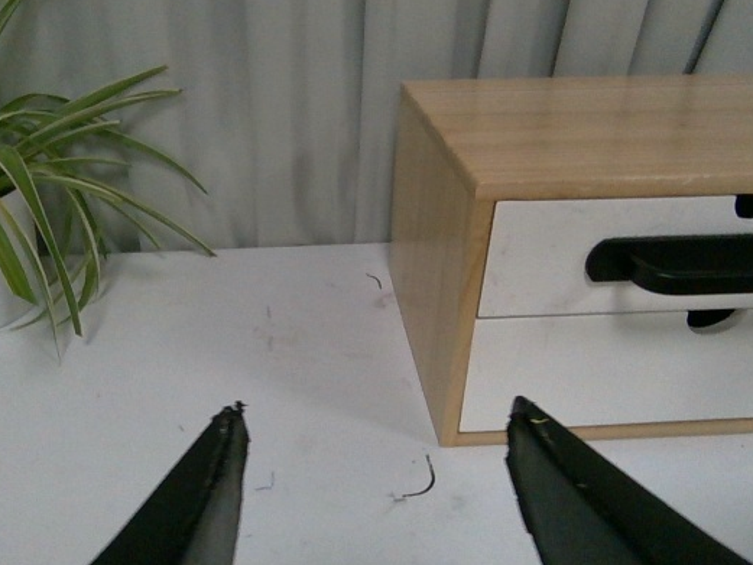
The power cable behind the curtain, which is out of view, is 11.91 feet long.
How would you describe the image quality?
The image is somewhat grainy and soft, with muted colours.
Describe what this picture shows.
Two dark gripper fingers reach over a marked white surface towards a wooden cabinet with white fronts and a black handle, with a leafy green plant on the left and a pale curtain behind.
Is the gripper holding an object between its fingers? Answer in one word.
No
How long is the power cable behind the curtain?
The power cable is 11.91 feet long.
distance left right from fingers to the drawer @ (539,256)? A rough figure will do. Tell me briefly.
Just about 126 millimetres right.
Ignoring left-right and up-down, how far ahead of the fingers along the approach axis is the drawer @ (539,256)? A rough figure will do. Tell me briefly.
About 217 millimetres, forward only.
